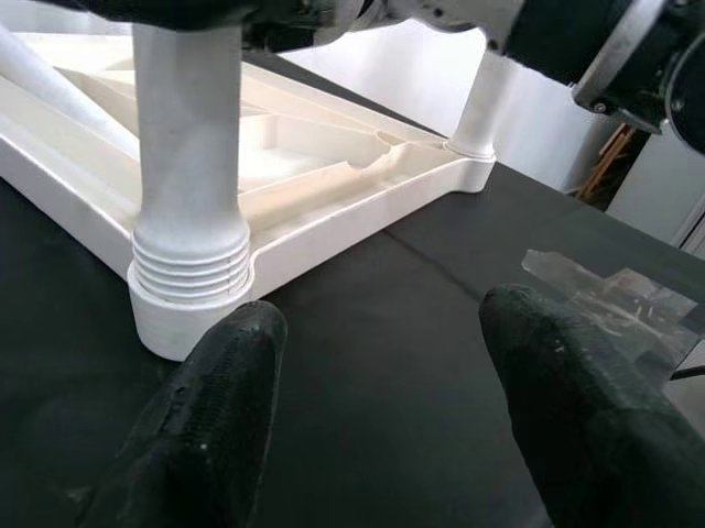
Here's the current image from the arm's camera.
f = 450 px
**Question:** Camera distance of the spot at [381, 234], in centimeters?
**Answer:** 37.2

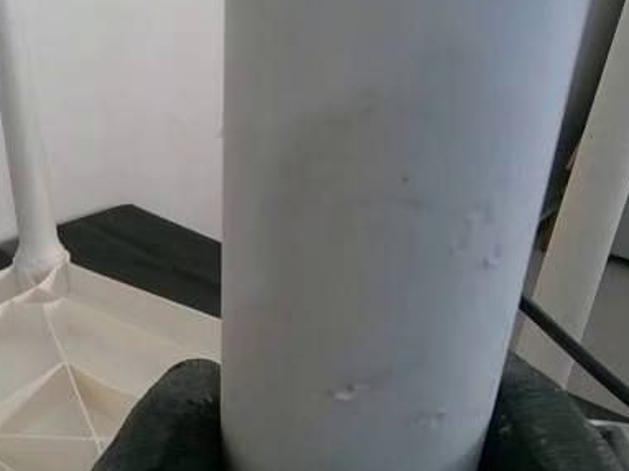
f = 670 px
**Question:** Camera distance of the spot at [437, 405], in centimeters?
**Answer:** 6.1

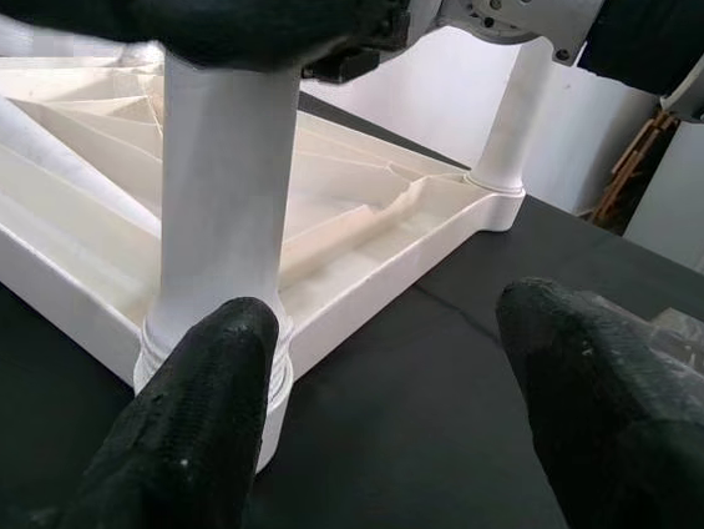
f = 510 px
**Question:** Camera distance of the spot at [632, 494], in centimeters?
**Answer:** 5.9

